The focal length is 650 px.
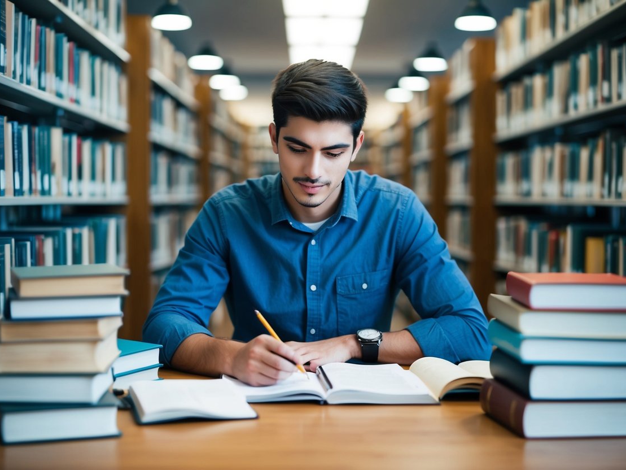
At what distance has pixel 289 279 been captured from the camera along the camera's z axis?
1.70 m

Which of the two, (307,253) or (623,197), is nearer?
(307,253)

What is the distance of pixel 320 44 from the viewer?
302 inches

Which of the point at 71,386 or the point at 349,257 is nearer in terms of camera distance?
the point at 71,386

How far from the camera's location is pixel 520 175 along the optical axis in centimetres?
389

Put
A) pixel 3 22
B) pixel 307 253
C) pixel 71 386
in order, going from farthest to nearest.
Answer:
pixel 3 22
pixel 307 253
pixel 71 386

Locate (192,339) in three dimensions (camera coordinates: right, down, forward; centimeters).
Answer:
(-26, 23, 141)

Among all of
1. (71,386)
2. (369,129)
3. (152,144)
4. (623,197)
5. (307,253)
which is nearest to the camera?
(71,386)

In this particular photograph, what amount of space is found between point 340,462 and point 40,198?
6.01 ft

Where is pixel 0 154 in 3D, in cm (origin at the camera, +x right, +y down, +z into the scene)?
(-99, -25, 205)

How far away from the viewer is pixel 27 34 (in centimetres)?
224

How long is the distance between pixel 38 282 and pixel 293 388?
1.51ft

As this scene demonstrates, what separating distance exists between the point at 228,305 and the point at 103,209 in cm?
201

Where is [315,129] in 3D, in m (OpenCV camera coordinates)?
(0.01, -0.25, 1.57)

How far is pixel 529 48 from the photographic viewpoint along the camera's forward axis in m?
3.68

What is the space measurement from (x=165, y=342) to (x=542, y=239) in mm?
2474

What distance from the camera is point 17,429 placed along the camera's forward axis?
925 millimetres

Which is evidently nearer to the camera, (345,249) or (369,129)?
(345,249)

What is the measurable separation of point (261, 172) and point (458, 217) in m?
7.33

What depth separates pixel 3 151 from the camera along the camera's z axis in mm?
2078

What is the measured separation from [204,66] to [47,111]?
111 inches

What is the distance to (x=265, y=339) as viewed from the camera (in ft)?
3.92

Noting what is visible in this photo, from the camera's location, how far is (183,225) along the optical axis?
5.70 metres
